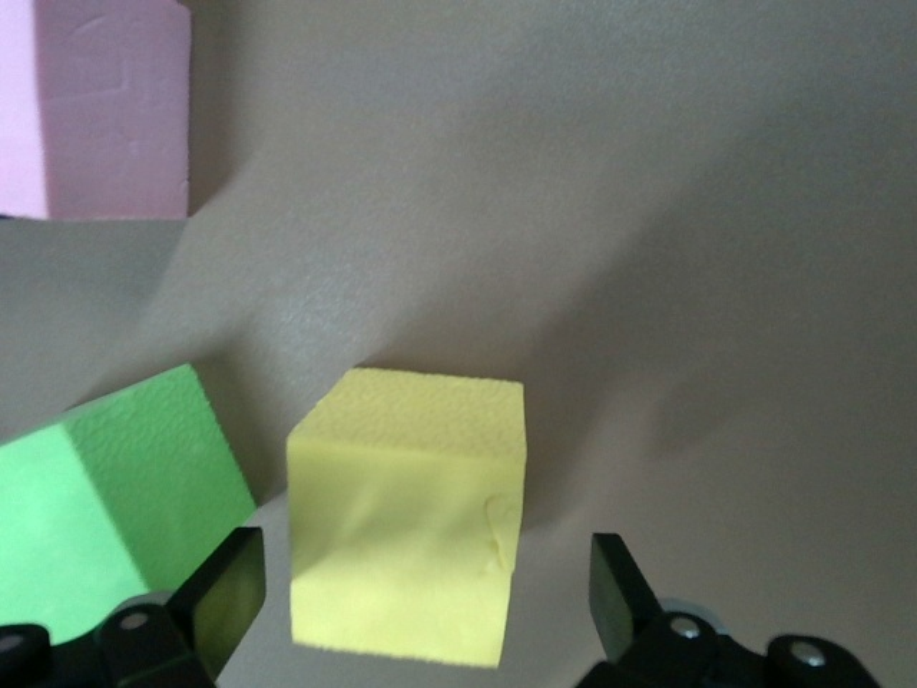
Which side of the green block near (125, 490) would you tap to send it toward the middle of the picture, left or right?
left
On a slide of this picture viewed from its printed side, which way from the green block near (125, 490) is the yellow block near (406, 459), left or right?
right
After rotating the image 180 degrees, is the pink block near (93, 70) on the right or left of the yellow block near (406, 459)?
right
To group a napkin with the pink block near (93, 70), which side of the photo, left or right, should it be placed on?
left
